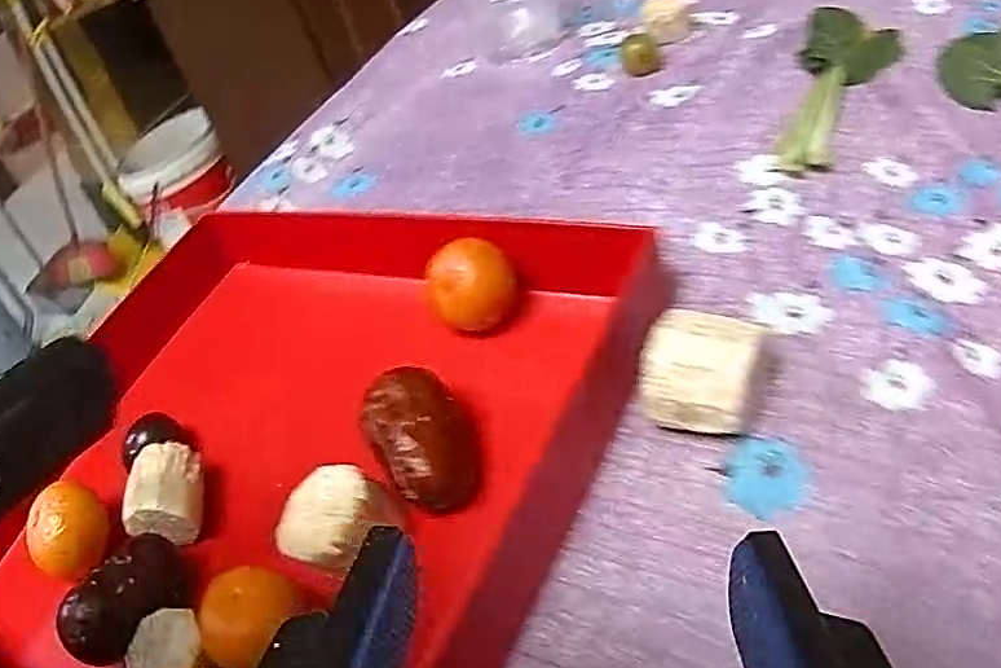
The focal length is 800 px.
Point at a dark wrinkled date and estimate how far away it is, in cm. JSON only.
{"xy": [419, 431], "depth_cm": 23.2}
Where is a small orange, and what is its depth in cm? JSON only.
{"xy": [66, 519], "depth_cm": 23.5}
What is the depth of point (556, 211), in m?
0.339
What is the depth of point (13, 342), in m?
1.769
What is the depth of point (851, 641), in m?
0.088
